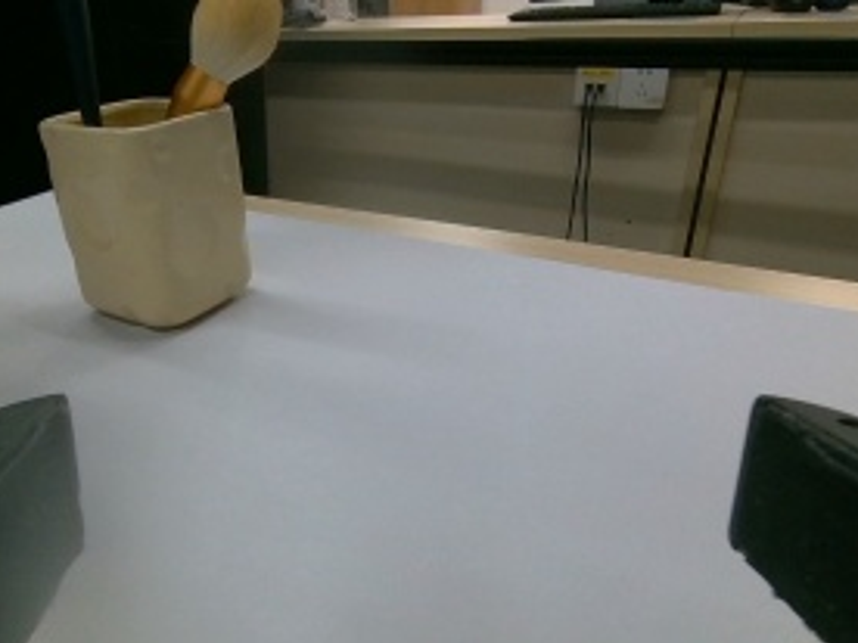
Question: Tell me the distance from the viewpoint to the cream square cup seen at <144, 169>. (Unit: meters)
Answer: About 0.324 m

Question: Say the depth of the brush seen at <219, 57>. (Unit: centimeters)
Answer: About 33.4 cm

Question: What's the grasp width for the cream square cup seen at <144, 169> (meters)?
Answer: About 0.097 m

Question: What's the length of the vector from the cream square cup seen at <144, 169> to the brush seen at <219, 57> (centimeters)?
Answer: About 6.8 cm

